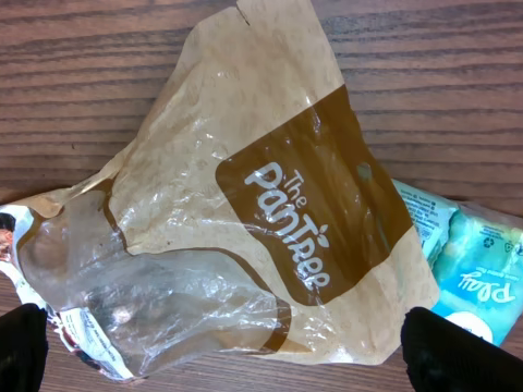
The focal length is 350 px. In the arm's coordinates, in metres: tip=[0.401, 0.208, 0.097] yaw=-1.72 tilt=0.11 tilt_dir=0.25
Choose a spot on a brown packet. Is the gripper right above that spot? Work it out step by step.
Brown packet: pixel (232, 244)
Where the gripper would land: (238, 245)
Offset right in the picture ≈ -0.002 m
Offset up in the picture ≈ 0.000 m
Picture right, in the arm's axes = (cos(yaw), sin(yaw)) = (cos(-1.72), sin(-1.72)) = (-0.149, -0.989)
Picture up, in the arm's axes = (-sin(yaw), cos(yaw)) = (0.989, -0.149)
Move = offset right × picture right + offset up × picture up = -0.002 × (-0.149, -0.989) + 0.000 × (0.989, -0.149) = (0.000, 0.002) m
New position = tip + move = (0.401, 0.208) + (0.000, 0.002) = (0.401, 0.210) m
Length of the move = √(0.000² + 0.002²) = 0.002 m
Lined up (within 0.02 m)? 0.002 < 0.02, so yes
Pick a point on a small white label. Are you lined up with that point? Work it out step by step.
Small white label: pixel (82, 328)
Where the gripper would land: (238, 245)
Offset right in the picture ≈ -0.083 m
Offset up in the picture ≈ -0.065 m
Picture right, in the arm's axes = (cos(yaw), sin(yaw)) = (cos(-1.72), sin(-1.72)) = (-0.149, -0.989)
Picture up, in the arm's axes = (-sin(yaw), cos(yaw)) = (0.989, -0.149)
Move = offset right × picture right + offset up × picture up = -0.083 × (-0.149, -0.989) + (-0.065) × (0.989, -0.149) = (-0.052, 0.092) m
New position = tip + move = (0.401, 0.208) + (-0.052, 0.092) = (0.349, 0.300) m
Length of the move = √((-0.052)² + 0.092²) = 0.106 m
Lined up (within 0.02 m)? 0.106 ≥ 0.02, so no
